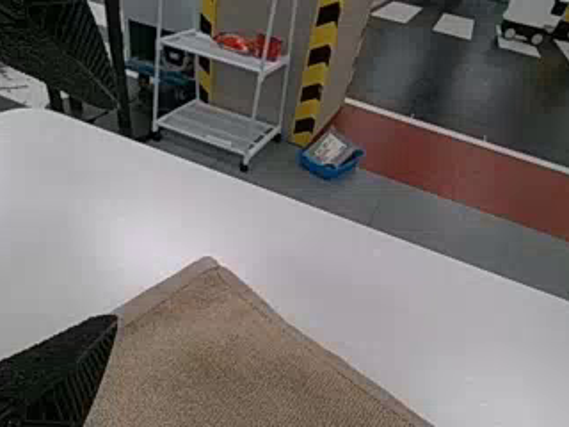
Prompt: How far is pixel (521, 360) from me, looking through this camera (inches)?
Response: Looks like 11.1 inches.

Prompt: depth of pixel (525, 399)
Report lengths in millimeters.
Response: The depth is 257 millimeters.

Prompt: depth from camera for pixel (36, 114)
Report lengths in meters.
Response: I'd say 0.438 meters.

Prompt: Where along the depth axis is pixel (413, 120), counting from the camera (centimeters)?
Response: 277.2 centimeters or so.

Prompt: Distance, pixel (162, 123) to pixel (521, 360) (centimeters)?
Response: That's roughly 195.5 centimeters.

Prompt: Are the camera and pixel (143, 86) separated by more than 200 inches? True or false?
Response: false

